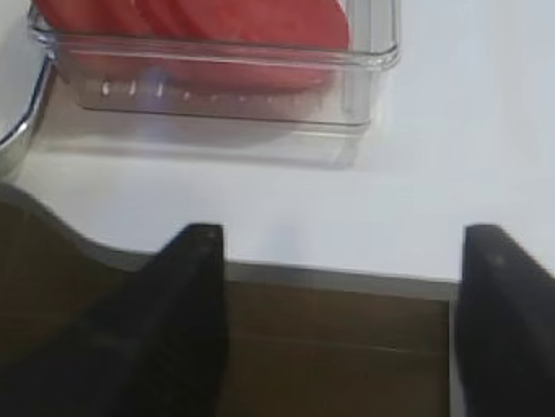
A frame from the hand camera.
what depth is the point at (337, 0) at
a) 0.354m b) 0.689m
a
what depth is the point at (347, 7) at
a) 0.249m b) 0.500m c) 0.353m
c
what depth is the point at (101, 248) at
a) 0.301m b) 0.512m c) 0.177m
a
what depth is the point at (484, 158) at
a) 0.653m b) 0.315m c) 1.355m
b
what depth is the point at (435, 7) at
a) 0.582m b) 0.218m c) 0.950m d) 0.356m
d
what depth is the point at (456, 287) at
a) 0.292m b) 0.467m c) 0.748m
a
